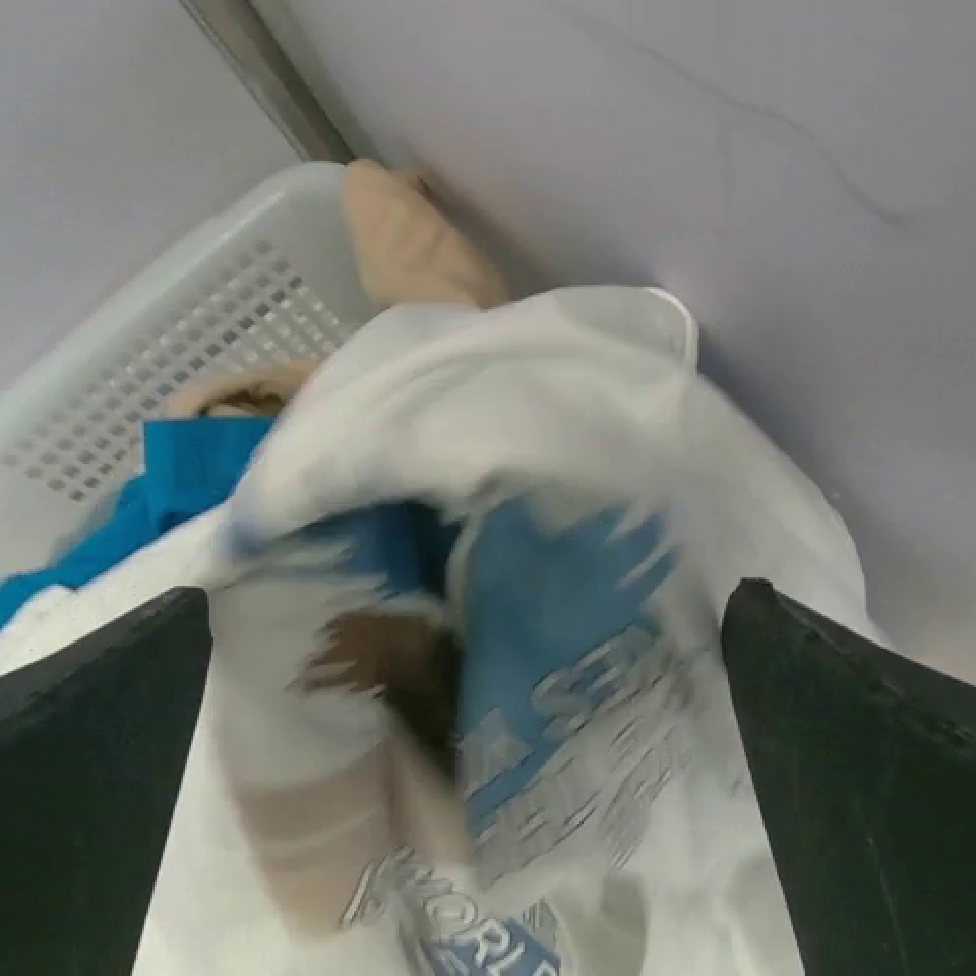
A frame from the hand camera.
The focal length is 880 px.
Counting only the direction the gripper points, the basket at 139,346 is ahead of the jaw tips by 24.5 centimeters.
The along-axis distance from the fingertips to the bright blue t-shirt at 179,478 works out to 11.2 centimeters.
For alignment with the basket at 139,346, the direction of travel is left.
The sideways correction needed to align the end effector with the bright blue t-shirt at 179,478 is 9.7 centimeters left.
